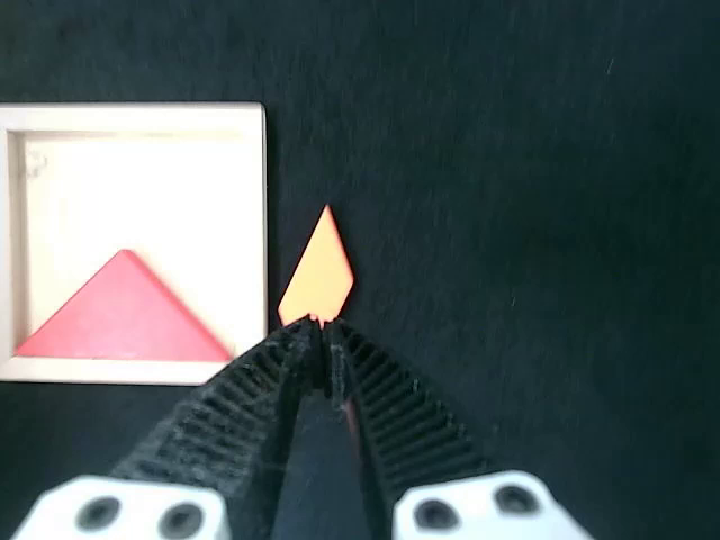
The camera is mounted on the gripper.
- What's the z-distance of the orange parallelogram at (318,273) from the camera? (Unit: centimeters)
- Estimated at 22.1 centimeters.
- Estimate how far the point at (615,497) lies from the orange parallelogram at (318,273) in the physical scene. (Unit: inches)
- Close to 6.7 inches.
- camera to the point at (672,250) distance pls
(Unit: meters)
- Somewhere near 0.229 meters.
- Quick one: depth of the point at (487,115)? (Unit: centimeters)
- 22.7 centimeters or so.
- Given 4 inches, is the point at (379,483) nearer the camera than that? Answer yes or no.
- Yes.
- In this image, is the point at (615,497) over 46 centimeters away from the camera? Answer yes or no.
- No.
